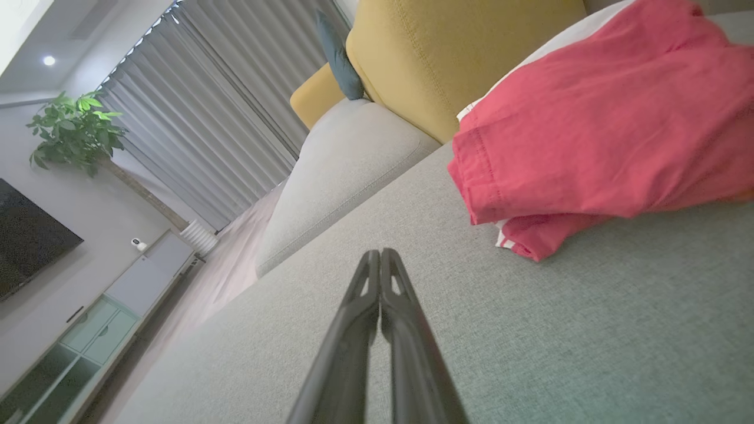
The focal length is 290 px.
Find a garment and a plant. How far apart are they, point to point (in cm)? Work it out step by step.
Garment: at (594, 129), depth ≈ 16.5 cm
Plant: at (73, 129), depth ≈ 254.7 cm
Difference in the image plane ≈ 307.9 cm
Depth difference = 254.7 − 16.5 = 238.2 cm
Total distance = √(difference in the image plane² + depth difference²) = √(307.9² + 238.2²) = 389.3 cm
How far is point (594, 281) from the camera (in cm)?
16.2
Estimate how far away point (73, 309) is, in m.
2.065
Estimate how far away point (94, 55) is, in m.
2.969
